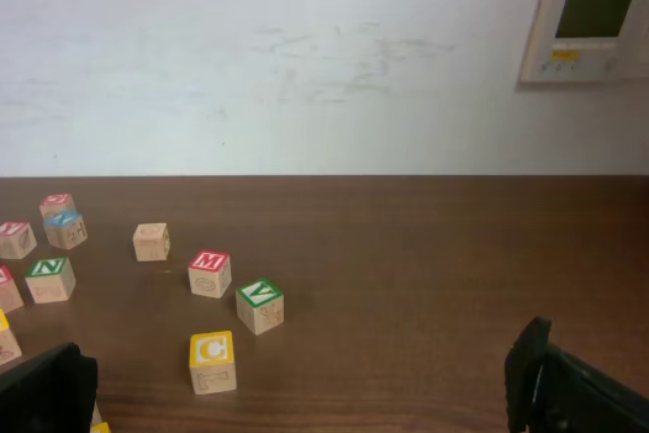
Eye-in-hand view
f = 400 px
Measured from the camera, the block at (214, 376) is 11.1 in away.
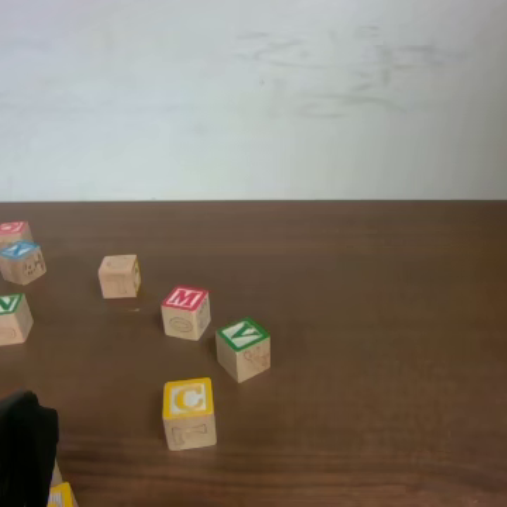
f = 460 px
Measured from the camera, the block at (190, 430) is 11.1 in away.
